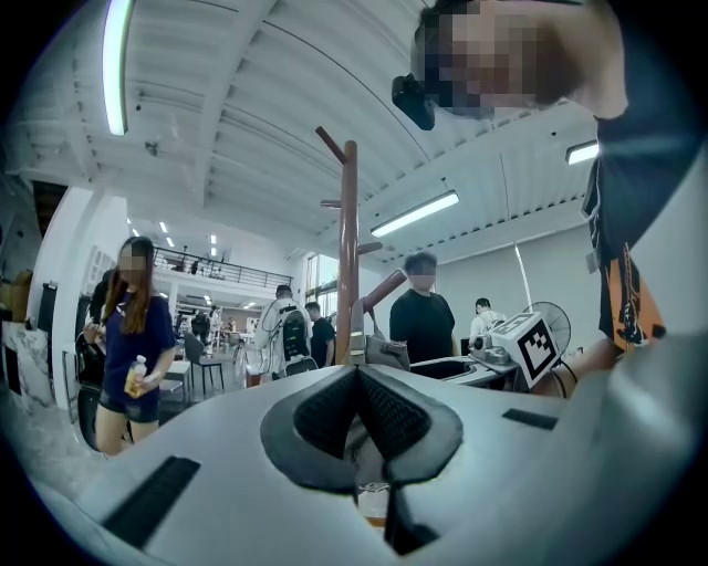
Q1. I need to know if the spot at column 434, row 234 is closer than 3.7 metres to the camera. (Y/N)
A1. Y

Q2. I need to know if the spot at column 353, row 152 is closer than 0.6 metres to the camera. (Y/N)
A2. Y

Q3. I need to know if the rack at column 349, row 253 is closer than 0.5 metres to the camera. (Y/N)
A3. Y

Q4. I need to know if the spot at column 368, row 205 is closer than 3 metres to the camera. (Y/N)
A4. Y

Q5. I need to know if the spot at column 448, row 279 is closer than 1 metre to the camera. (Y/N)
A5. N

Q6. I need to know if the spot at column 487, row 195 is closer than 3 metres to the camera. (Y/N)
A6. Y

